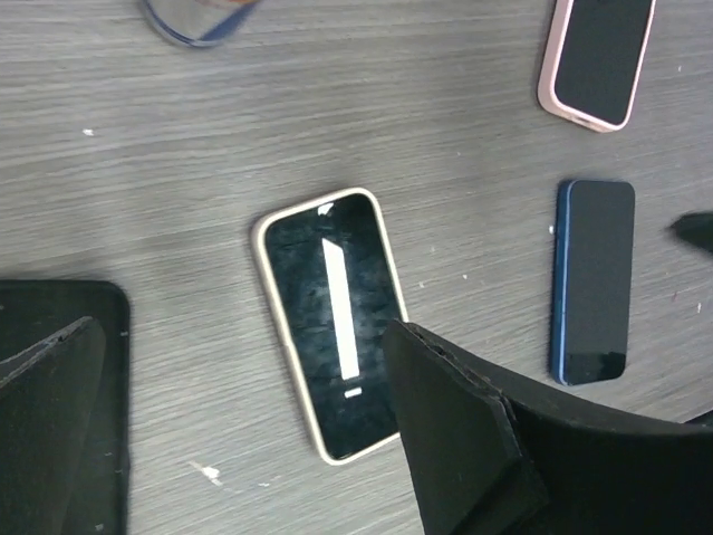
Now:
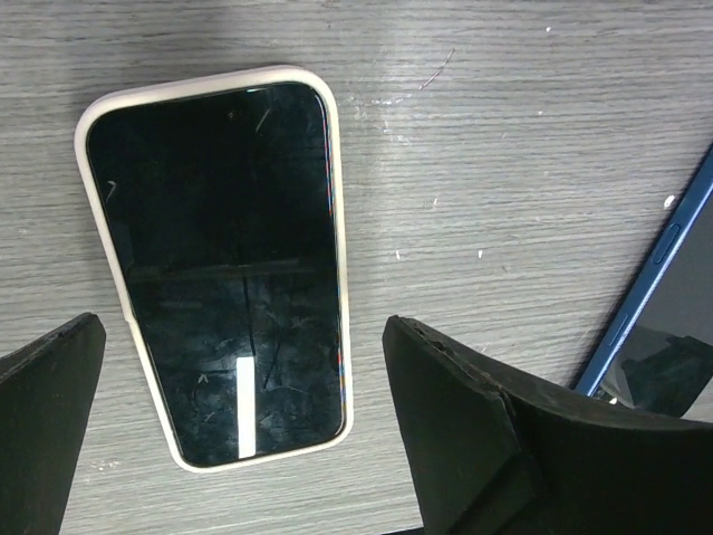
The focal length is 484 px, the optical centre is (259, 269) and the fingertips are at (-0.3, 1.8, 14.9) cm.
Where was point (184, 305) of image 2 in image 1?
[317, 329]
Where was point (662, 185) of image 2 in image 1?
[544, 221]
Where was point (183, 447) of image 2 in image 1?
[327, 443]
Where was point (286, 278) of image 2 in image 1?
[370, 302]
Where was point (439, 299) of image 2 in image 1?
[452, 310]
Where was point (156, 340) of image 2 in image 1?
[305, 358]
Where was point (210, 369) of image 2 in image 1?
[335, 374]
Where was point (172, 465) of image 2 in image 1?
[314, 473]
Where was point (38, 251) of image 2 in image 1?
[228, 314]
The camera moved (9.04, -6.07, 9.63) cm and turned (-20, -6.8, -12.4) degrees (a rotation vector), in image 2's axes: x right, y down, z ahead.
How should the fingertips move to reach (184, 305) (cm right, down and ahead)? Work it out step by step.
Match in image 1: (317, 329)
Lens distortion: small
Without the rotation = (317, 329) rotated by (20, 6.8, 12.4) degrees = (382, 177)
Shift in x = 382 − 184 = 198 px
Pixels from centre = 382 − 259 = 123 px
Depth = (focal length × move right − pixels from centre × move ahead) ÷ shift = (484 × 9.04 − 123 × 9.63) ÷ 198 = (4375.36 − 1184.49) ÷ 198 = 3190.87 ÷ 198 = 16.1 cm
Right of the camera = (x − centre x) × depth ÷ focal length = (184 − 259) × 16.1 ÷ 484 = -2.5 cm
Down from the camera = (y − centre y) × depth ÷ focal length = (305 − 269) × 16.1 ÷ 484 = 1.2 cm
Offset = (right, down, depth) − fingertips = (-2.5, 1.2, 16.1) − (-0.3, 1.8, 14.9) = (-2.2, -0.6, 1.2) cm
Would the fingertips close on that exact spot? maybe
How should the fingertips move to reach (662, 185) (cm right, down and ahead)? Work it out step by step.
Match in image 1: (544, 221)
Lens distortion: small
Without the rotation = (544, 221) rotated by (20, 6.8, 12.4) degrees = (680, 109)
Shift in y = 109 − 185 = -76 px
Pixels from centre = 109 − 269 = -160 px
Depth = (focal length × move down − pixels from centre × move ahead) ÷ shift = (484 × (-6.07) − (-160) × 9.63) ÷ (-76) = (-2937.88 − (-1540.8)) ÷ (-76) = -1397.08 ÷ (-76) = 18.4 cm
Right of the camera ≈ 15.5 cm
Down from the camera ≈ -3.2 cm
Offset = (right, down, depth) − fingertips = (15.5, -3.2, 18.4) − (-0.3, 1.8, 14.9) = (15.8, -5.0, 3.5) cm
Would the fingertips close on that exact spot? no
